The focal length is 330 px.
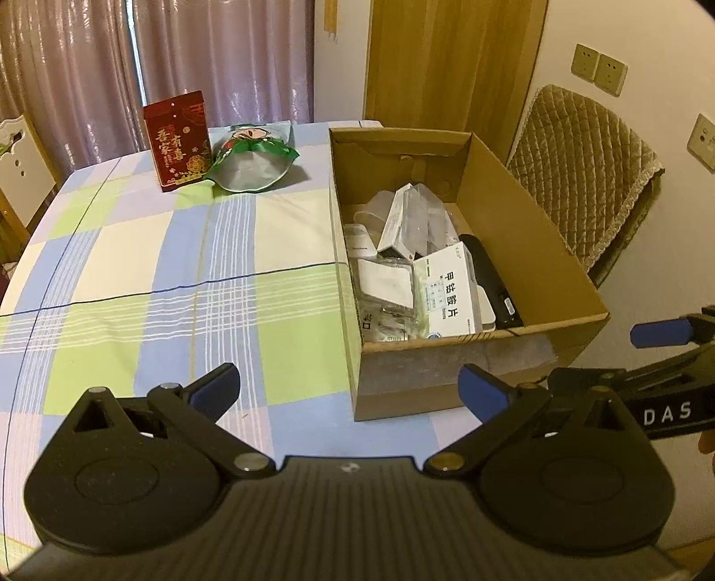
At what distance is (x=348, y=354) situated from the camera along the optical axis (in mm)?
293

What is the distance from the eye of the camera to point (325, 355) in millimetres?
320

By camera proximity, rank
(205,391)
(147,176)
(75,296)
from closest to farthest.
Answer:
(205,391) < (75,296) < (147,176)

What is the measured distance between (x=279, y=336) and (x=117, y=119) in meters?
1.524

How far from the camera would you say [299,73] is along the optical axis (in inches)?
48.54

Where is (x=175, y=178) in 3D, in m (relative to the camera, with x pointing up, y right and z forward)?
(0.181, -0.296, 0.490)

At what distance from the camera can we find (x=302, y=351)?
12.64 inches

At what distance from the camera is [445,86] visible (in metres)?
0.693

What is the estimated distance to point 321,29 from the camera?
0.971 m

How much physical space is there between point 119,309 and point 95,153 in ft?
4.683

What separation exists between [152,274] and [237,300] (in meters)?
0.134

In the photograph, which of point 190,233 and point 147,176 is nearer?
point 190,233

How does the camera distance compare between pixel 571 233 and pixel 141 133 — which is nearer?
pixel 571 233

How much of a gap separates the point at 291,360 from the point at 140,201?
1.353ft

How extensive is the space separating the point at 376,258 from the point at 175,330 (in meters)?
0.232

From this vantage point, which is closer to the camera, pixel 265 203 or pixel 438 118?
pixel 265 203

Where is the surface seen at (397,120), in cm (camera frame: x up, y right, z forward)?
(40.6, 11.8, 74.5)

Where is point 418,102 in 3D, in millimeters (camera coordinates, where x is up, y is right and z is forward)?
(448, 168, 716)

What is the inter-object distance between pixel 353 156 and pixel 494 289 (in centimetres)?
24.7

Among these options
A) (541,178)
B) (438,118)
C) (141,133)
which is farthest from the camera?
(141,133)

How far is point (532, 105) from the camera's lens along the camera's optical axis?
2.213ft

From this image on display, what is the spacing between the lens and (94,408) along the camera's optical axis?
69 millimetres

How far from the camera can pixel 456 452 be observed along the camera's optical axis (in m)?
0.063
